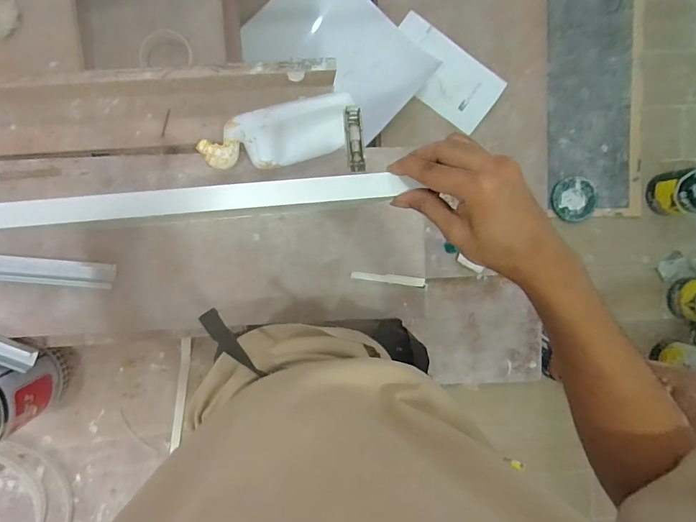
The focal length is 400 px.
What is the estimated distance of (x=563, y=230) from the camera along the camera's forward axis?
5.245 ft

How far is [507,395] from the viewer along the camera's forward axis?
62.34 inches

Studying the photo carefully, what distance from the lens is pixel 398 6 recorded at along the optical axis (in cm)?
143.6

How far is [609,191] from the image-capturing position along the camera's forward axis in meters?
1.597

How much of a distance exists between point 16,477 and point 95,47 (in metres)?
0.923

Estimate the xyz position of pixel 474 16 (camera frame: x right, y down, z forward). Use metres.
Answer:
(0.430, -0.847, 1.431)

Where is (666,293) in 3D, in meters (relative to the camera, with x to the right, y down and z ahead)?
(1.227, 0.127, 1.675)

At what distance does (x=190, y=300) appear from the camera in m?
0.699

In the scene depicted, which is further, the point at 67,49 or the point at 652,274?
the point at 652,274

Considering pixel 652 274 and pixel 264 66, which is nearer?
pixel 264 66

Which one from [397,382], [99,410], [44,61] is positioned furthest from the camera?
[99,410]

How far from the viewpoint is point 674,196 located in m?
1.513

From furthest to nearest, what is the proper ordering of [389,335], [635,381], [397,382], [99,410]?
1. [99,410]
2. [389,335]
3. [397,382]
4. [635,381]

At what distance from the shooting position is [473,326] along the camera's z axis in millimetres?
1569

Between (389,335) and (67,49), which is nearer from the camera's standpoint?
(389,335)

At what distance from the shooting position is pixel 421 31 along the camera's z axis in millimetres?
1439

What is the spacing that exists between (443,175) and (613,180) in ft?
5.158

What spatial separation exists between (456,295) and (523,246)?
4.177 ft

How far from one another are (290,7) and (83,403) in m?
1.327

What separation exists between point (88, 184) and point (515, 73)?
1.429m

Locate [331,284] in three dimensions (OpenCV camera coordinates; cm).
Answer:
(-3.4, 4.2, 72.1)

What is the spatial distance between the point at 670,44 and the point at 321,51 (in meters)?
1.296

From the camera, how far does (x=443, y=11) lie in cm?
143.5
